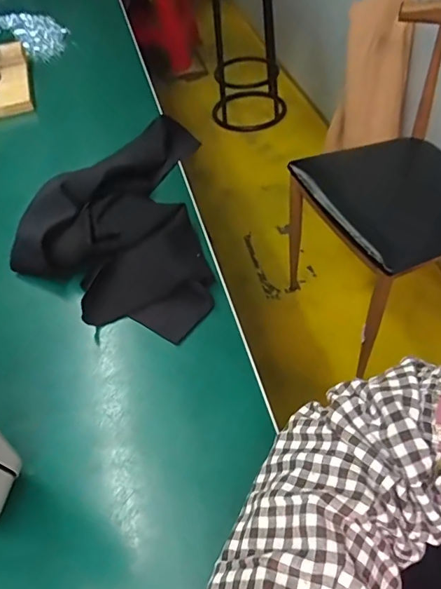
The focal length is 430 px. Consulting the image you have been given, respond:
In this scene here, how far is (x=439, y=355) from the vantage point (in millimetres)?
1398

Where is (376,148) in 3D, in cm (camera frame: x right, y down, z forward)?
(44.0, -39.4, 125.8)

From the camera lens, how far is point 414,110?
1.484 meters

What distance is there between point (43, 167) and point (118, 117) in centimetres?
14.7

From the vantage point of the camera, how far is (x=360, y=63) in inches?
56.89

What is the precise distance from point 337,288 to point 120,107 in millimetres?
1029

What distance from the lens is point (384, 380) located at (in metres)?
0.264

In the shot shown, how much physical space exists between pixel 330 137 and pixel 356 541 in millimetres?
1664

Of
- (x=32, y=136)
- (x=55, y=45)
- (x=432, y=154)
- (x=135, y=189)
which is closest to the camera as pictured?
(x=135, y=189)

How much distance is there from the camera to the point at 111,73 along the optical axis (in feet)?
2.672

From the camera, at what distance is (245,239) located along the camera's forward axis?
6.027 feet

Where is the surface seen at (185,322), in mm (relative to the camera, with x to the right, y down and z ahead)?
(-32, 29, 412)

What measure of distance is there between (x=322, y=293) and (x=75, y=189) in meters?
1.190

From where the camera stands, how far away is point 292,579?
0.204 m

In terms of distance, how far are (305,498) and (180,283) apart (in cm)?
25.2

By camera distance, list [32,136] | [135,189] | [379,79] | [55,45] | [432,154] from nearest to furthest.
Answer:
[135,189], [32,136], [55,45], [432,154], [379,79]

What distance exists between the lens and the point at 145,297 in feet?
1.401

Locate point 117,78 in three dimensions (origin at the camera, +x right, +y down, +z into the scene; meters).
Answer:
(-0.166, -0.345, 0.807)

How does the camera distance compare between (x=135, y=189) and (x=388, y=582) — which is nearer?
(x=388, y=582)

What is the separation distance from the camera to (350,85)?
1.527 metres

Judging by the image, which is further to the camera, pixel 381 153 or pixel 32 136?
pixel 381 153

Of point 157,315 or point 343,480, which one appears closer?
point 343,480

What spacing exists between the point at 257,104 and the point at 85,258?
8.047 ft
